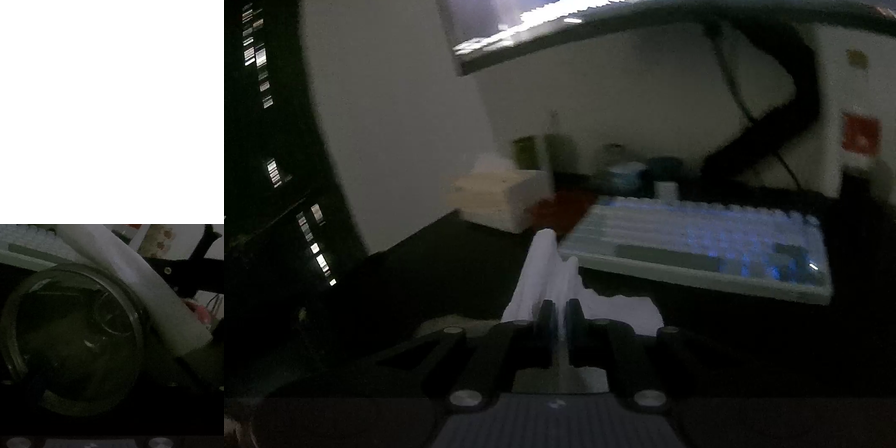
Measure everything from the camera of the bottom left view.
Comparing the point at (144, 284) and the point at (219, 350), the smaller distance from the camera belongs to the point at (144, 284).
Of the point at (21, 243) and the white paper towel at (125, 272), the more distant from the viewpoint is the point at (21, 243).
Taking depth into account, the white paper towel at (125, 272) and the point at (45, 324) are 69 mm apart.
From the look of it, the point at (45, 324) is 146 mm from the camera.
The distance between the lens and the point at (189, 337) is 168 mm.
From the point at (189, 337) to the point at (21, 243) it is 278 mm.
The depth of the point at (113, 246) is 176 mm.
